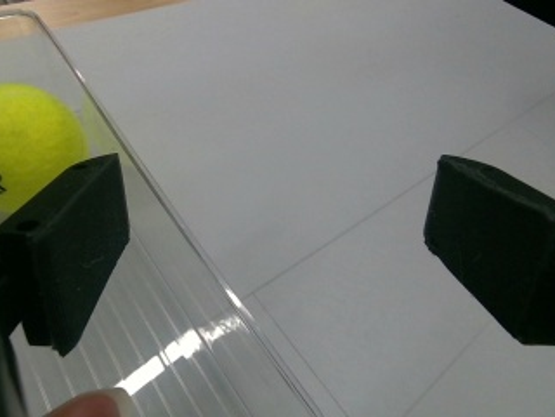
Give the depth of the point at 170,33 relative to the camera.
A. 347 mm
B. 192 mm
A
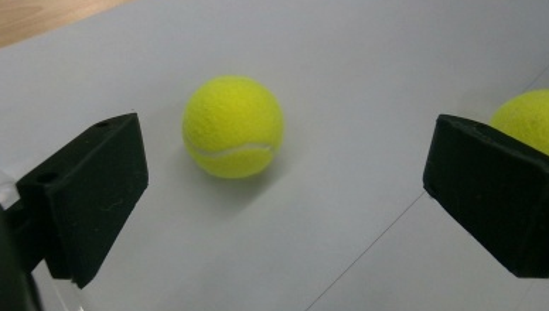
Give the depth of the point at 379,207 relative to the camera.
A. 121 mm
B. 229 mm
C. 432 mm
B
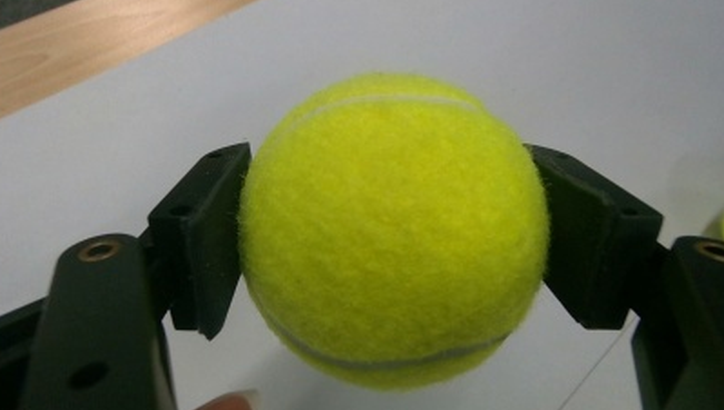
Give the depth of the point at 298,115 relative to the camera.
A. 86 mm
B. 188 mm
A
